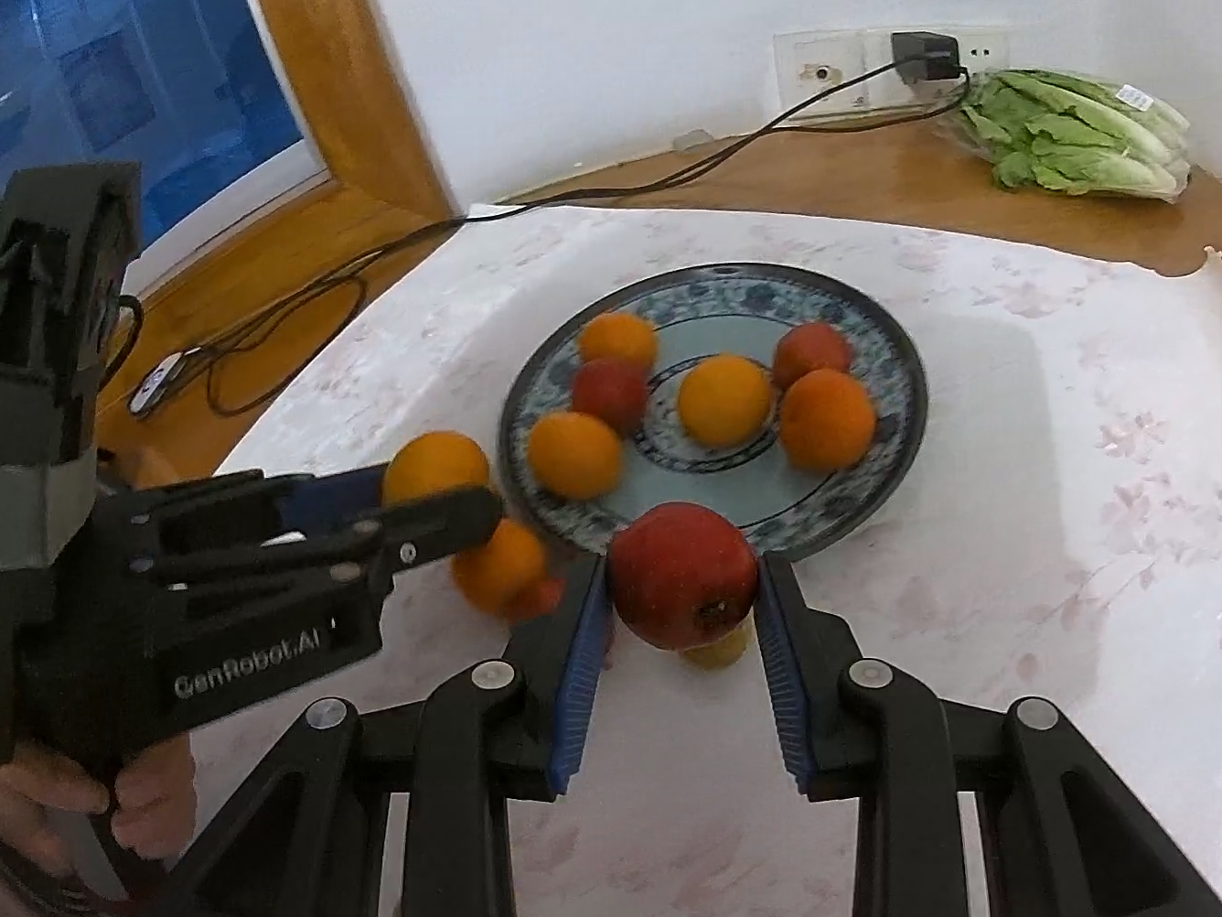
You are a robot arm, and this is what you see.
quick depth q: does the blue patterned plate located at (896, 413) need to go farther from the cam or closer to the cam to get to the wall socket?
farther
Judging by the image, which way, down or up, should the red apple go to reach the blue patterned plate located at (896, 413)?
up
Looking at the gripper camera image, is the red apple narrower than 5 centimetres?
yes
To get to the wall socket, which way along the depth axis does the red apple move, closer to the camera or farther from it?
farther
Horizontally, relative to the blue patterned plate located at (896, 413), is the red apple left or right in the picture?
left
